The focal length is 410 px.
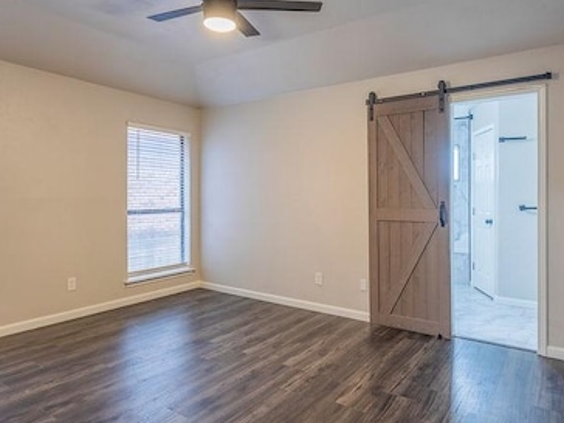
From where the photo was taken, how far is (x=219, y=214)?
551cm

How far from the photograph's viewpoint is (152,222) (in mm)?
5235

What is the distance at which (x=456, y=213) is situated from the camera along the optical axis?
20.7 ft

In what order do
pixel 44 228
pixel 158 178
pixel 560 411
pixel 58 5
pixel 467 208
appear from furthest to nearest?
pixel 467 208 → pixel 158 178 → pixel 44 228 → pixel 58 5 → pixel 560 411

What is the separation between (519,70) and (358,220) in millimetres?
1978

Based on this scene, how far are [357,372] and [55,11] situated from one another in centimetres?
373

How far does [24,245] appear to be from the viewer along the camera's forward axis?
13.2 feet

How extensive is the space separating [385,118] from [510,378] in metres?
2.45

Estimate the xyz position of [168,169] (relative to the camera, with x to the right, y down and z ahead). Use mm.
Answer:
(-1475, -557, 5401)

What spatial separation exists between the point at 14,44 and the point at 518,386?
4.80 m

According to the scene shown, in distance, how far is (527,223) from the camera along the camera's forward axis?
15.2 ft

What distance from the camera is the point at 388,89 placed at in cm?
397

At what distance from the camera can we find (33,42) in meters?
3.65

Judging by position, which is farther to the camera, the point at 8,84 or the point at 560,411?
the point at 8,84

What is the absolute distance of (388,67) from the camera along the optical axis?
3850 millimetres

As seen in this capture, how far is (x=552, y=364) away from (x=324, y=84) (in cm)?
328

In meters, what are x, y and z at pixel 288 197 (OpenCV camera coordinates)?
(0.09, -0.17, 4.79)

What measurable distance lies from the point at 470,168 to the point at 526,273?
5.96 ft

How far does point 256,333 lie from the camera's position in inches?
151

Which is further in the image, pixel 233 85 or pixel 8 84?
pixel 233 85

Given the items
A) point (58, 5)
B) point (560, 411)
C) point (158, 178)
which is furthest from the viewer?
point (158, 178)

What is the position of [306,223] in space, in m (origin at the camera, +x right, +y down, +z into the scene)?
(0.29, 0.13, 4.68)

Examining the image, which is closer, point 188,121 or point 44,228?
point 44,228
